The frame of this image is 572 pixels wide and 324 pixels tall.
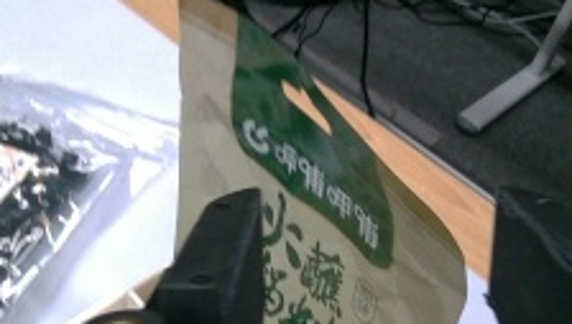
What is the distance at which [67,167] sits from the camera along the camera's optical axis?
12.70 inches

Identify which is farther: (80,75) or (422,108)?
(422,108)

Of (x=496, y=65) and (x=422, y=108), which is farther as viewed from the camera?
(x=496, y=65)

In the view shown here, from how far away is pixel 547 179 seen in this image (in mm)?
1349

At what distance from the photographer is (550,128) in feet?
4.867

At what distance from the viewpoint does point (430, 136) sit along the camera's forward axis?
1.410 meters

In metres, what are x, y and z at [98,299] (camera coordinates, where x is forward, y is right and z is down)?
(0.287, -0.095, 0.070)

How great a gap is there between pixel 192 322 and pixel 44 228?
250mm

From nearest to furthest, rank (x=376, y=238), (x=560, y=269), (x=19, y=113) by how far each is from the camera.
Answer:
(x=560, y=269), (x=376, y=238), (x=19, y=113)

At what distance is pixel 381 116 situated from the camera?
143.8 cm

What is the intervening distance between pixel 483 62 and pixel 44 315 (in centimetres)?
160.1

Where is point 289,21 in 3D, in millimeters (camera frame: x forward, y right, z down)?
(1675, 16, -415)

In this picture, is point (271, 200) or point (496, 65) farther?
point (496, 65)

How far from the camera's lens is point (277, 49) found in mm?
160

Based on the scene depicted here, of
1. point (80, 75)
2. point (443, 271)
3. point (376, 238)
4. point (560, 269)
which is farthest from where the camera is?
point (80, 75)

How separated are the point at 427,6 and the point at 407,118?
58.0 cm

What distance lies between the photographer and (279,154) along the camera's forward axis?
0.177m

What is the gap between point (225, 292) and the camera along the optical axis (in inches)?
2.80

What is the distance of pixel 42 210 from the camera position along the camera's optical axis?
0.984ft

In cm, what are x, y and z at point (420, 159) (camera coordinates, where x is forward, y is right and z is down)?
(40.2, 9.9, -0.2)

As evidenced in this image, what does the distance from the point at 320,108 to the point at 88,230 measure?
0.199 meters

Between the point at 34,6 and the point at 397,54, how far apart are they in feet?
4.279

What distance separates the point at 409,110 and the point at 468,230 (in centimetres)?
114.2
